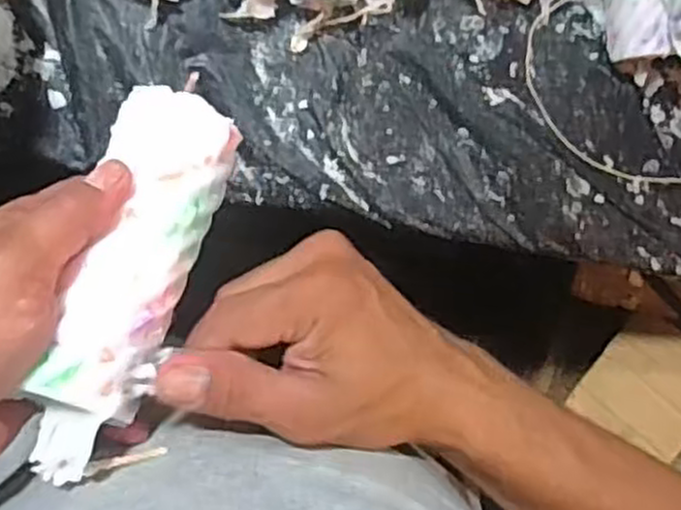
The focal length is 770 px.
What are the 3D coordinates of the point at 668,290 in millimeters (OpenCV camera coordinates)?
(612, 64, 1431)

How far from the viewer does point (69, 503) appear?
0.300m

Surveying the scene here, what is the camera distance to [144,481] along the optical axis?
30.3 cm

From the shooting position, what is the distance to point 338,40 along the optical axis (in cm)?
59.1

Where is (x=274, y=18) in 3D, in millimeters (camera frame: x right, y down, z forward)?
(-51, -185, 583)

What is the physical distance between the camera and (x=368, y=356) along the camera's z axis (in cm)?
31.9

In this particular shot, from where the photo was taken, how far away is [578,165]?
62.6 cm

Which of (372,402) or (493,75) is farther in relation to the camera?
(493,75)

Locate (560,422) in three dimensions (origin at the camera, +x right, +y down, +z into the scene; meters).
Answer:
(0.100, 0.074, 0.357)

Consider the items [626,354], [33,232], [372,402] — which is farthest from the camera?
[626,354]

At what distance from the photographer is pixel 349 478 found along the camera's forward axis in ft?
1.029

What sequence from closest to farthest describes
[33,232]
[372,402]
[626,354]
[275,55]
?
[33,232] → [372,402] → [275,55] → [626,354]

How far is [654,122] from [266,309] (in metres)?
0.450

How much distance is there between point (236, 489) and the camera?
29.7 centimetres

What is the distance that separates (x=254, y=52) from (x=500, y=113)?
204 mm

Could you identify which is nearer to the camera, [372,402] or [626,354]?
[372,402]

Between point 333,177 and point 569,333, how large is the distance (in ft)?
1.949

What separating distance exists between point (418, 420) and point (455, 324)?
0.666m

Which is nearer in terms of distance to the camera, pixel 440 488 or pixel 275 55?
pixel 440 488

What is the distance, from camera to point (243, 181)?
596 millimetres

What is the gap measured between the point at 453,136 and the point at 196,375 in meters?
0.373

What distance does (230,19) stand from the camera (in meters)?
0.578

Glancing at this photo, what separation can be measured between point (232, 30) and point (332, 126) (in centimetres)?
10.8
